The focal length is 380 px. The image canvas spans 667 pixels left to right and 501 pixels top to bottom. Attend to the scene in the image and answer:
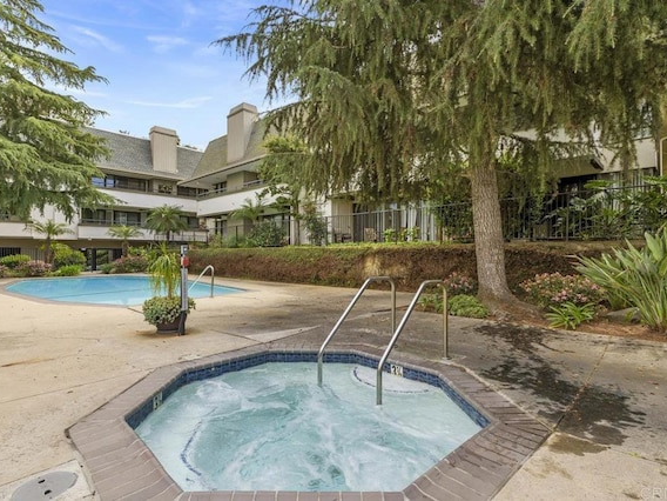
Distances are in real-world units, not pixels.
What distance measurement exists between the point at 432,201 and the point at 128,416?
9.29 meters

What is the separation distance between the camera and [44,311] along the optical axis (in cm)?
839

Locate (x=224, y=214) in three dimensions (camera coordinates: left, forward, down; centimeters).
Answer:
(747, 2572, -246)

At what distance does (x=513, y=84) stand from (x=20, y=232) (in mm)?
31181

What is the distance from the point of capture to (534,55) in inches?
209

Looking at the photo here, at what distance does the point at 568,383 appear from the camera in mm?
3770

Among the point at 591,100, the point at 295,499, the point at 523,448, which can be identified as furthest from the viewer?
the point at 591,100

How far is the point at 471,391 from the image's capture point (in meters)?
3.58

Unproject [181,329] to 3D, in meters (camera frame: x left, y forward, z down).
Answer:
(2.40, 5.88, 1.24)

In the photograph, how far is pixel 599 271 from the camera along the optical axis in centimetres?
618

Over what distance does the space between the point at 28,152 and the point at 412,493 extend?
20.5m

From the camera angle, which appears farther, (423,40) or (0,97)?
(0,97)

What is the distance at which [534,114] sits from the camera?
5.99 metres

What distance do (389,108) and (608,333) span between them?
15.9ft

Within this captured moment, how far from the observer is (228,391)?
14.0 ft

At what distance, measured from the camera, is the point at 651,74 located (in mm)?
5539

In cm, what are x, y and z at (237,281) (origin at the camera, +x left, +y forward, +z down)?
(419, 1637, 135)

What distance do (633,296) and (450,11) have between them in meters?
5.30

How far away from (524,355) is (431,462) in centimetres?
235

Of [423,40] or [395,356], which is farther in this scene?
[423,40]

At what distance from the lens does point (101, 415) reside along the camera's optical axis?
2.95 metres

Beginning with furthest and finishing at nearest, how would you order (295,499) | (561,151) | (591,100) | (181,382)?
(561,151), (591,100), (181,382), (295,499)

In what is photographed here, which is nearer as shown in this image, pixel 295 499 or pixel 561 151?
pixel 295 499
